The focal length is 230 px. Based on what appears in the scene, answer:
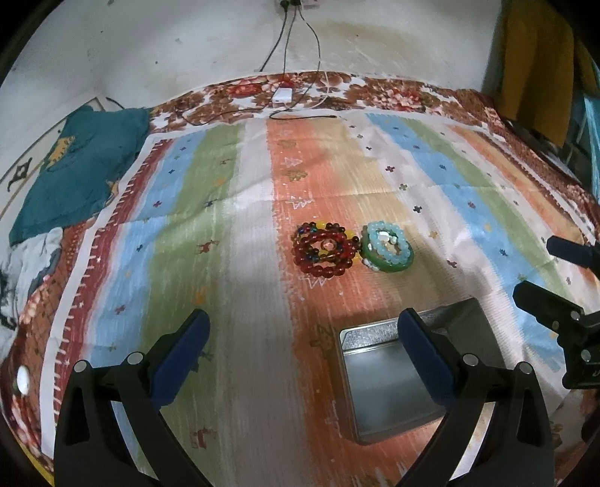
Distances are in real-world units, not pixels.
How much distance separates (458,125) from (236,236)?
94.2 centimetres

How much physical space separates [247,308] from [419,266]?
222mm

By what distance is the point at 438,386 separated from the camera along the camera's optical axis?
6.1 centimetres

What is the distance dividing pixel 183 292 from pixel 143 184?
13.66 inches

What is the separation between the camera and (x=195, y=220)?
0.330 metres

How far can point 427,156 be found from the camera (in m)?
0.461

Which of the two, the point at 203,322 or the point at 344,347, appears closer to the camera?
the point at 203,322

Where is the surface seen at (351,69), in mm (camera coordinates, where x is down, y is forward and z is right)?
(-801, 796, 216)

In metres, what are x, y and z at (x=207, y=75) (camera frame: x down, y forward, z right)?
(-0.742, 0.721, -0.416)

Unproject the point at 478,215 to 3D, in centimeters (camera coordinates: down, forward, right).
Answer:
(-6.1, 34.2, 33.0)

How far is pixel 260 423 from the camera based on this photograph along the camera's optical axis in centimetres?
16.1

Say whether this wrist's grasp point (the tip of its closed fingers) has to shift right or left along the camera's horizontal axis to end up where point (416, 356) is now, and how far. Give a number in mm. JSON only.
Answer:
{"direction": "right", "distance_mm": 49}

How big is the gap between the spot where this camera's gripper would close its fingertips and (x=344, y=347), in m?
0.093

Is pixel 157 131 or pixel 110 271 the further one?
pixel 157 131

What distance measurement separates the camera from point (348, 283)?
26.6 cm

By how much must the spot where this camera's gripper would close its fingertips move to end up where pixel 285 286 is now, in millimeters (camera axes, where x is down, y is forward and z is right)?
(9, 132, -21)

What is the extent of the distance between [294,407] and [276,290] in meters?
0.131

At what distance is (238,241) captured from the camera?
1.013ft

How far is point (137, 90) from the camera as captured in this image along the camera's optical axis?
0.660 meters

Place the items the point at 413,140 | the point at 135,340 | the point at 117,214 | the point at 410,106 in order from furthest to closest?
the point at 410,106
the point at 413,140
the point at 117,214
the point at 135,340

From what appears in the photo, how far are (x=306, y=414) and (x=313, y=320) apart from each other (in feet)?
0.329

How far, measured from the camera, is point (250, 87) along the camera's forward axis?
29.63 inches

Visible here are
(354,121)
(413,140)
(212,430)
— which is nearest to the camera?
(212,430)

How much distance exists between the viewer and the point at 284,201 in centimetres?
36.1

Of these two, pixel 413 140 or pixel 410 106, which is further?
pixel 410 106

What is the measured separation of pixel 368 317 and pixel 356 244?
0.105m

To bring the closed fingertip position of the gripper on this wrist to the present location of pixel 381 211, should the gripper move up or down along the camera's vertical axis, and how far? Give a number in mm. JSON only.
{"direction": "up", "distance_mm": 92}
